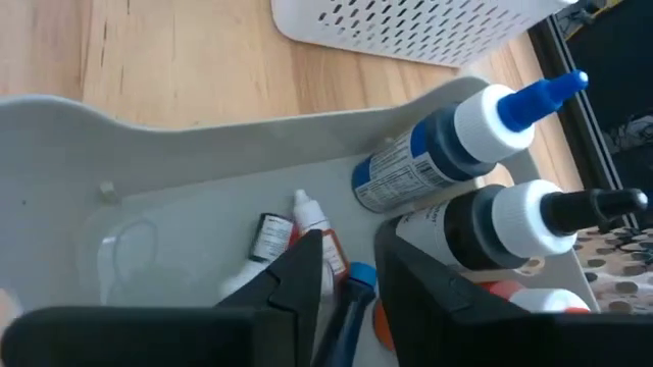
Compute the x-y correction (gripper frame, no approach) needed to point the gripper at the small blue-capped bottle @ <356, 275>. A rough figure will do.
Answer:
Go 1 centimeter right and 5 centimeters down.
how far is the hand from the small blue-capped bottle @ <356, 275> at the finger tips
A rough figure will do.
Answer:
Something like 7 centimeters.
